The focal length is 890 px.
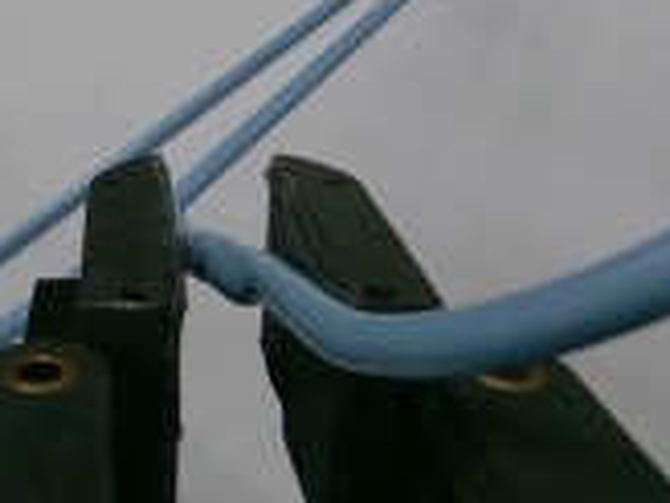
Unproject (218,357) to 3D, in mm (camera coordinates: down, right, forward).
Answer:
(22, -24, 185)

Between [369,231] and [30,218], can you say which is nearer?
[369,231]

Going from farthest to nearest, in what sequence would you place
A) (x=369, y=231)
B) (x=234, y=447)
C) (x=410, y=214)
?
(x=410, y=214) > (x=234, y=447) > (x=369, y=231)

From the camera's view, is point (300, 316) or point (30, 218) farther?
point (30, 218)

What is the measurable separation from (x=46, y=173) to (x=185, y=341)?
2.89 inches

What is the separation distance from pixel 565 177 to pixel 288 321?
13.1 centimetres

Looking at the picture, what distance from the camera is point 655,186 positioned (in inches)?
7.66

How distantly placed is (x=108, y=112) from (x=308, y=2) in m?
0.066

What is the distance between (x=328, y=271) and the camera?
3.40 inches

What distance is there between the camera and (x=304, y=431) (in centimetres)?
9.0

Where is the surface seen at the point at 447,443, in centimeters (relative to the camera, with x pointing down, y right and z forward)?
(1.5, 0.8, 7.4)

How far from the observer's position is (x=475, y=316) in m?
0.069

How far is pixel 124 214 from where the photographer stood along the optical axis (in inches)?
3.72

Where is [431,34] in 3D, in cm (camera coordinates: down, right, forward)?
(-5.6, 2.4, 23.7)

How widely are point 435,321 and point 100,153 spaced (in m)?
0.179

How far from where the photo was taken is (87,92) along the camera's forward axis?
0.249 m

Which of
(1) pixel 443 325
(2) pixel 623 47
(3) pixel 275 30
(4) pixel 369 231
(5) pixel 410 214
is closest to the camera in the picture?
(1) pixel 443 325

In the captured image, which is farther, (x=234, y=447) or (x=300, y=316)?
(x=234, y=447)

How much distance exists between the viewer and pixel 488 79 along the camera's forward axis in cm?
22.2

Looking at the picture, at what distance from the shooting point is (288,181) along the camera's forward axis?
10.9cm

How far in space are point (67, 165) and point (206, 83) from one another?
4.5 centimetres

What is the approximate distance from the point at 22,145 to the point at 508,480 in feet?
0.673

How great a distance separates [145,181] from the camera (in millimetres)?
110
